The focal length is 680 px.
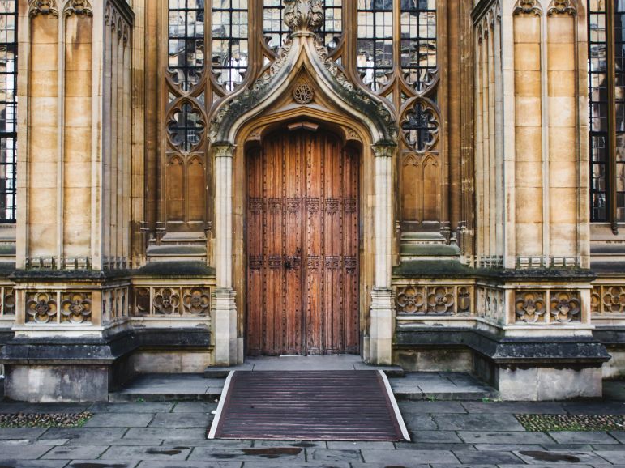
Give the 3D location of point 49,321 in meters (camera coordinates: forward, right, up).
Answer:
(9.79, -3.80, -1.26)

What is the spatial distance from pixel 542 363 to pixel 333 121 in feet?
16.4

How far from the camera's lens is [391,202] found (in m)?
11.2

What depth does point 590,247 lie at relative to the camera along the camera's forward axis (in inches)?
457

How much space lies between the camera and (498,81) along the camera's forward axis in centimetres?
1029

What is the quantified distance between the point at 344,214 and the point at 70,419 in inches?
218

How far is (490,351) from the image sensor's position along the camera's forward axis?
9966 mm

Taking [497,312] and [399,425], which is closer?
[399,425]

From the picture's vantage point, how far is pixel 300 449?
767 centimetres

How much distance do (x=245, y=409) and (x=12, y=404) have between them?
3293mm

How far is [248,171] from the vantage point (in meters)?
11.8

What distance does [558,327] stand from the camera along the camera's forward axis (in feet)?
32.1

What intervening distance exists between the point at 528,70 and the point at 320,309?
5143mm

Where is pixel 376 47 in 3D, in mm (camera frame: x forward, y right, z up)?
(11848, 1121, 3272)

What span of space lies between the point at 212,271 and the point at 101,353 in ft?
7.83

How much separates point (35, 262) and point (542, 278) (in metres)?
7.36

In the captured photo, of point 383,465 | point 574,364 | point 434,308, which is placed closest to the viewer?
point 383,465

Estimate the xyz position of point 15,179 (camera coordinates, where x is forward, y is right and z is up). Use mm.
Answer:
(11886, -5219, 963)

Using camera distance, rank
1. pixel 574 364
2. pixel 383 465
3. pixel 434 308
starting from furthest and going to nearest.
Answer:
pixel 434 308 → pixel 574 364 → pixel 383 465

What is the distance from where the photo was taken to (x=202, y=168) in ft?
38.2

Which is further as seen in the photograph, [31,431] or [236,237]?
[236,237]

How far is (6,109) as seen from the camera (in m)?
11.9

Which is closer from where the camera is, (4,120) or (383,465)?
(383,465)
